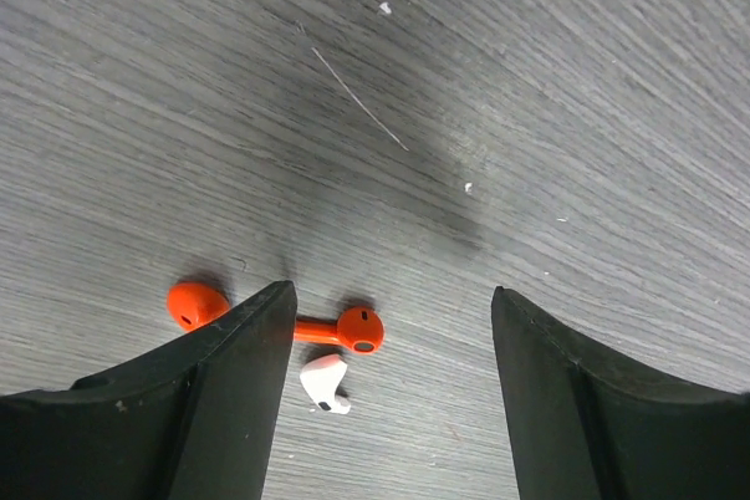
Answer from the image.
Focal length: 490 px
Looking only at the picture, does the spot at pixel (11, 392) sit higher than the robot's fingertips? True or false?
false
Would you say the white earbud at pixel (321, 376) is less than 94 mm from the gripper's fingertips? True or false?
true
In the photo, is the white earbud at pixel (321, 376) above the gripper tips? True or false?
false
